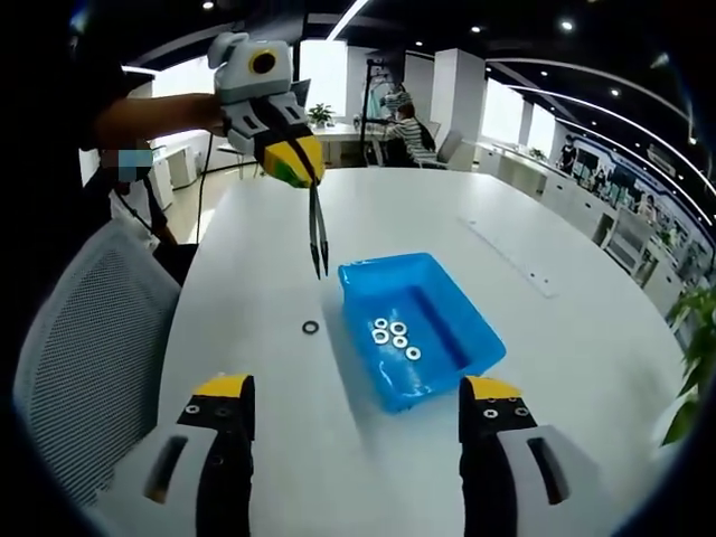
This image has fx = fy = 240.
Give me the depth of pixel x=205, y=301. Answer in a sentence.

The range from the camera to pixel x=205, y=301 is 27.9 cm.

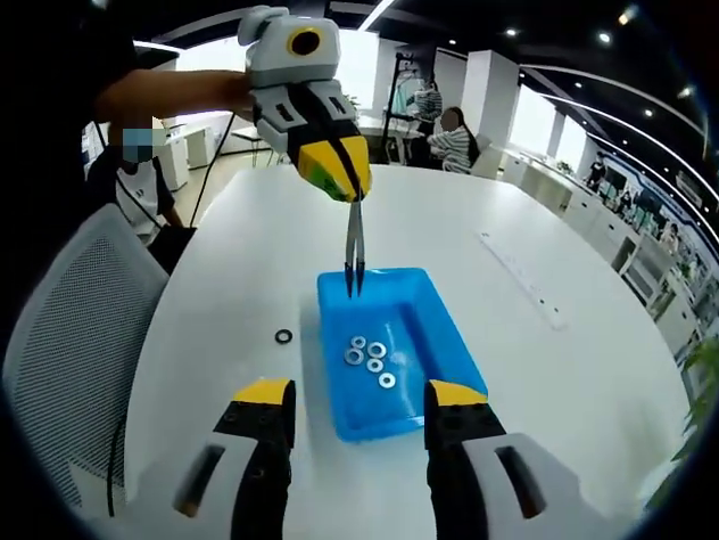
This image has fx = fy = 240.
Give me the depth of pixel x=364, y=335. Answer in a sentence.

The range from the camera to pixel x=364, y=335 is 25.4 cm.

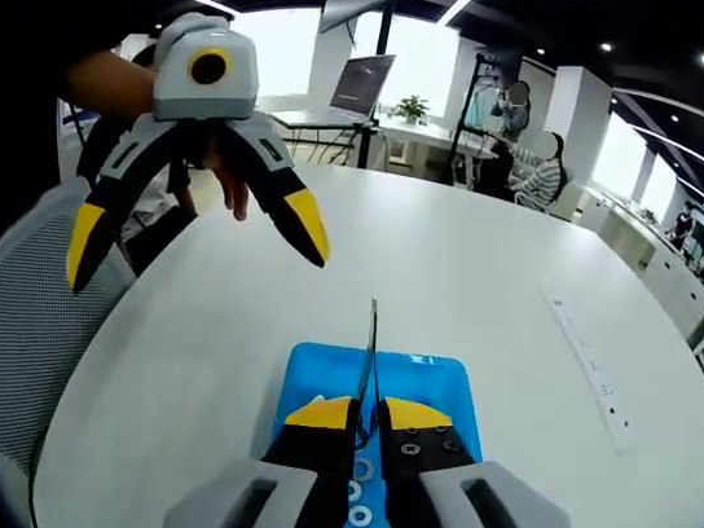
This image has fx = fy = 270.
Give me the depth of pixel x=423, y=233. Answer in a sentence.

The range from the camera to pixel x=423, y=233 is 45.4 cm.

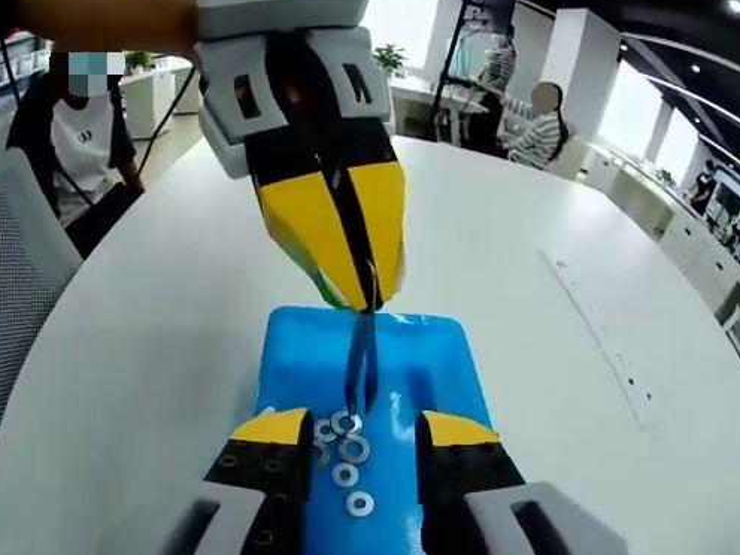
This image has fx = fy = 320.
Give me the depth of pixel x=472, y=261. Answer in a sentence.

The range from the camera to pixel x=472, y=261 is 35.8 cm.

